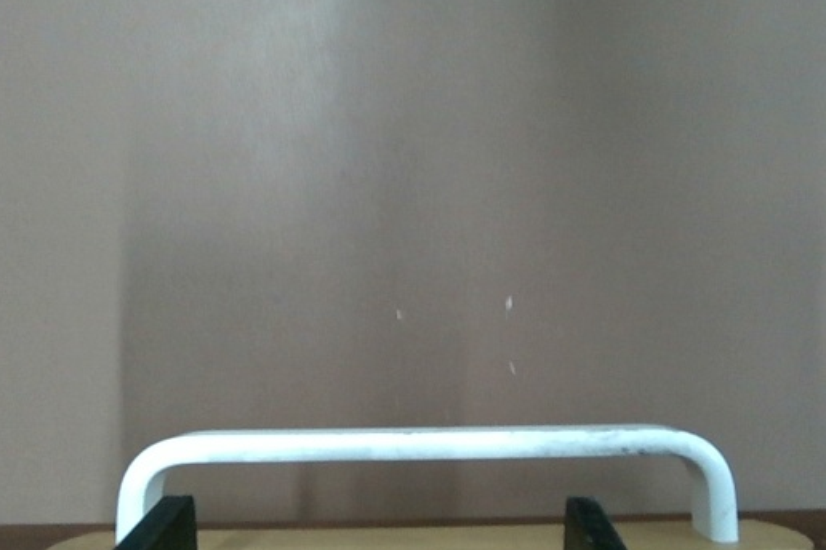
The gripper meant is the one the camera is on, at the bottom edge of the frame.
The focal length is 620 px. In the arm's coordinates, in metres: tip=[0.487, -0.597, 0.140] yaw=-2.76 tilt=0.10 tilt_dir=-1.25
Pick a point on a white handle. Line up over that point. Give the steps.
White handle: pixel (413, 443)
Going straight down, the gripper lands at: (382, 530)
Gap right in the picture ≈ 0.009 m
Gap up in the picture ≈ 0.020 m
Picture right, in the arm's axes = (cos(yaw), sin(yaw)) = (cos(-2.76), sin(-2.76)) = (-0.928, -0.372)
Picture up, in the arm's axes = (-sin(yaw), cos(yaw)) = (0.372, -0.928)
Move = gap right × picture right + gap up × picture up = 0.009 × (-0.928, -0.372) + 0.020 × (0.372, -0.928) = (-0.001, -0.022) m
Target = tip + move = (0.487, -0.597) + (-0.001, -0.022) = (0.486, -0.619) m
Distance to move = √((-0.001)² + (-0.022)²) = 0.022 m
Lined up before moving (within 0.02 m)? 0.022 ≥ 0.02, so no
